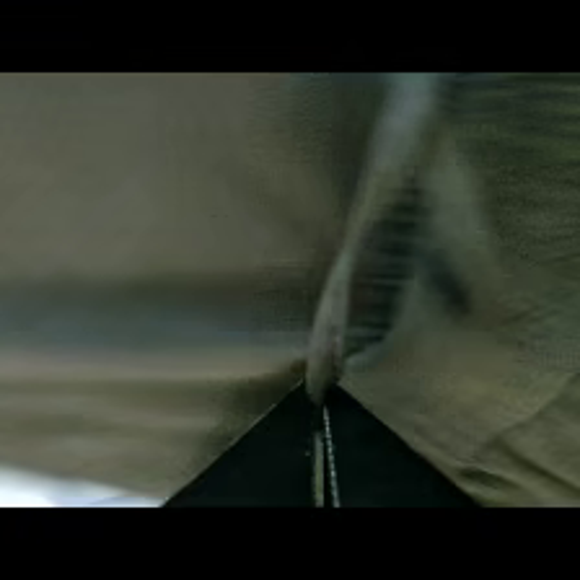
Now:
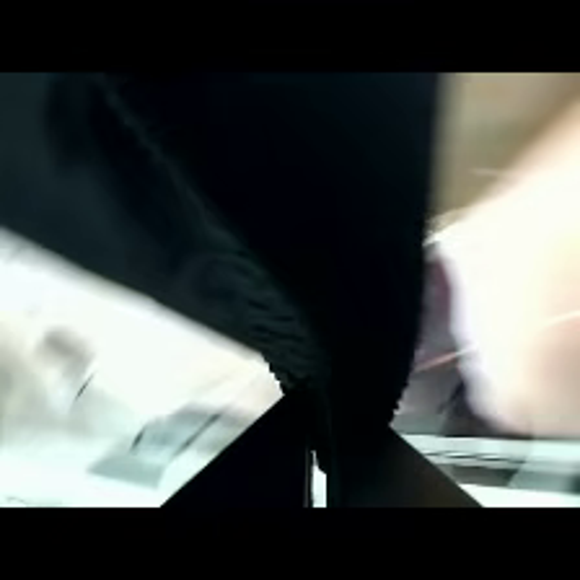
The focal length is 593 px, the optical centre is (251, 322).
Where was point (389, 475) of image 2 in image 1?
on the gripper
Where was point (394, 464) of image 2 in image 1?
on the gripper
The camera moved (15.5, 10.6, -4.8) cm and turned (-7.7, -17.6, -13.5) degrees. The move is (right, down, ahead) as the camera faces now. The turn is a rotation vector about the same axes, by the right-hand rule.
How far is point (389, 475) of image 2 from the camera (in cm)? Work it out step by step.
In image 1: it moves with the camera, so can't triangulate
Estimated depth ≈ 11.0 cm
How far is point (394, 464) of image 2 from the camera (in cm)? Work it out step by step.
In image 1: it moves with the camera, so can't triangulate
Estimated depth ≈ 11.4 cm
